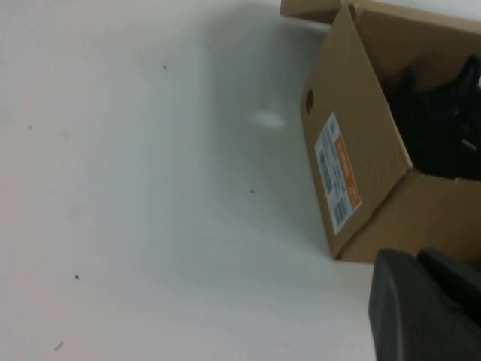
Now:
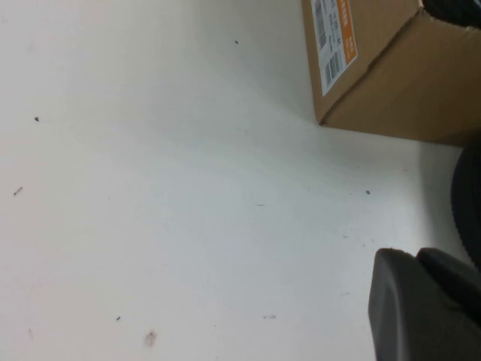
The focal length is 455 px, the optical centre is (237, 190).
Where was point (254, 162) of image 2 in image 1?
[275, 302]
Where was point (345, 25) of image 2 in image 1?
[347, 175]
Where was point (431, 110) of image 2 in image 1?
[437, 245]
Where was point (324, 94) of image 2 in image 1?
[335, 233]
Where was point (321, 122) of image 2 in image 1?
[336, 258]
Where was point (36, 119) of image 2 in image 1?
[76, 276]
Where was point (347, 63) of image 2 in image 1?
[353, 208]
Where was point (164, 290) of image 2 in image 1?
out of view
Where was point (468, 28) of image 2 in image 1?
[457, 179]
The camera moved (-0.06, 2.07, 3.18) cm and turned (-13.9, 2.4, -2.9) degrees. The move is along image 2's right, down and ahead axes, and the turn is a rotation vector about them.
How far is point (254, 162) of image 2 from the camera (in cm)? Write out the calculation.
Match in image 1: (275, 302)
Lens distortion: small
With the camera's turn undone = (275, 302) rotated by (13.9, -2.4, 2.9) degrees = (252, 191)
Disparity in y = 191 - 162 = 29 px
Pixels from centre = 191 - 190 = 1 px
Depth = (focal length × move down - pixels from centre × move ahead) / disparity = (455 × 2.07 - 1 × 3.18) / 29 = (941.85 - 3.18) / 29 = 938.67 / 29 = 32.4 cm
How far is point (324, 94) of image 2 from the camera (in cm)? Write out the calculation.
Match in image 1: (335, 233)
Lens distortion: small
With the camera's turn undone = (335, 233) rotated by (13.9, -2.4, 2.9) degrees = (316, 127)
Disparity in y = 127 - 94 = 33 px
Pixels from centre = 127 - 190 = -63 px
Depth = (focal length × move down - pixels from centre × move ahead) / disparity = (455 × 2.07 - (-63) × 3.18) / 33 = (941.85 - (-200.34)) / 33 = 1142.19 / 33 = 34.6 cm
